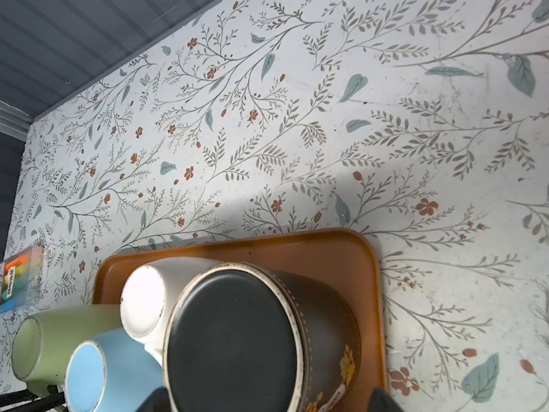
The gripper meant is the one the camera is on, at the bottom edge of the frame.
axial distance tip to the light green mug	16.5 cm
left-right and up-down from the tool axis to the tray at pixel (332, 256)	5.8 cm to the right, then 5.5 cm down
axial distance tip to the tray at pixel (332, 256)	17.0 cm
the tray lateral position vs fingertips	5.8 cm to the right
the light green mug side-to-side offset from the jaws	20.8 cm to the left
